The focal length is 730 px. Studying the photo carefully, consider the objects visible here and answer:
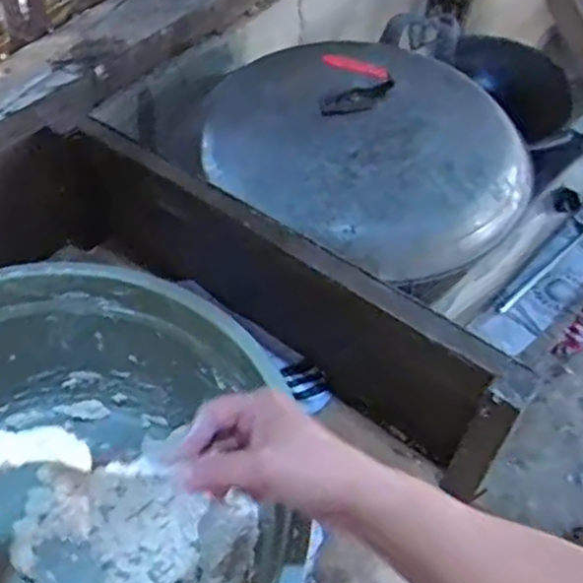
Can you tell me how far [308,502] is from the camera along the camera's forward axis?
1.408 feet

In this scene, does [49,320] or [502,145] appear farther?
[502,145]

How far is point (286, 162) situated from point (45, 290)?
34.6cm

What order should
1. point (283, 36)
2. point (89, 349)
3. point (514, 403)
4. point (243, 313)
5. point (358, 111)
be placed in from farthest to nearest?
point (283, 36) > point (358, 111) > point (243, 313) > point (89, 349) > point (514, 403)

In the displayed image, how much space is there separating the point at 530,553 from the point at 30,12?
0.904 meters

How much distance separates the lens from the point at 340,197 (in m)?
0.860

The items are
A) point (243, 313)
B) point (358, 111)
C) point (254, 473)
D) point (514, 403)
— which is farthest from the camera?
point (358, 111)

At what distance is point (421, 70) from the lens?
3.283ft

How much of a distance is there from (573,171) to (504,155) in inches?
19.31

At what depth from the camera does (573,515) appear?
5.046 feet

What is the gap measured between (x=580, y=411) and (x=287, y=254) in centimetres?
119.1

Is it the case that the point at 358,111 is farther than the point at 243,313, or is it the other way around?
the point at 358,111

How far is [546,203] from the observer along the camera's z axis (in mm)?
1329

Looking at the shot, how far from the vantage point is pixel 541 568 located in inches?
16.79

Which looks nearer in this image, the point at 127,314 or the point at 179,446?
the point at 179,446

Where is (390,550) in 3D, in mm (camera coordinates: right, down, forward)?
(55, 148, 435)

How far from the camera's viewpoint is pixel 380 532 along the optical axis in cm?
43.1

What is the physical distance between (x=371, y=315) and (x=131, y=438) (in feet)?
0.907

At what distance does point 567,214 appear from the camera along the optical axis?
1.345 metres

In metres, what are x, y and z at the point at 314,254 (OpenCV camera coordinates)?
(0.019, -0.033, 0.654)

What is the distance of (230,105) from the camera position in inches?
36.27

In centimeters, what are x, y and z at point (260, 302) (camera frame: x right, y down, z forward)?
(-3.4, 1.2, 77.9)

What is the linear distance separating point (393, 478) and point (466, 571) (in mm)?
61
